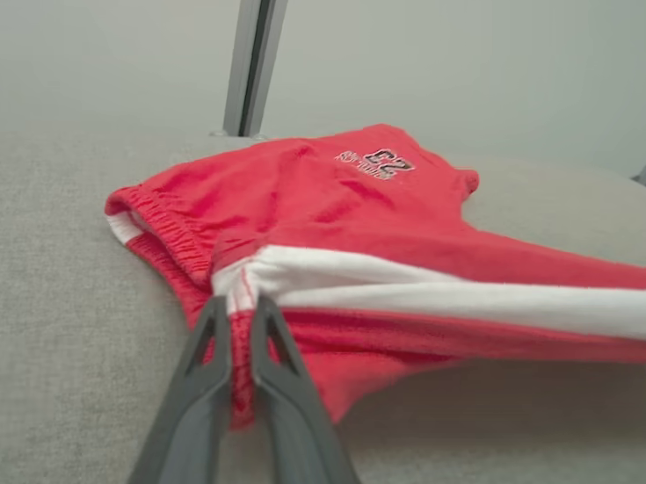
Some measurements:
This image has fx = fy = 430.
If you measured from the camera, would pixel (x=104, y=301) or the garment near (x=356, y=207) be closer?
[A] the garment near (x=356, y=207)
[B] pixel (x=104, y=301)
B
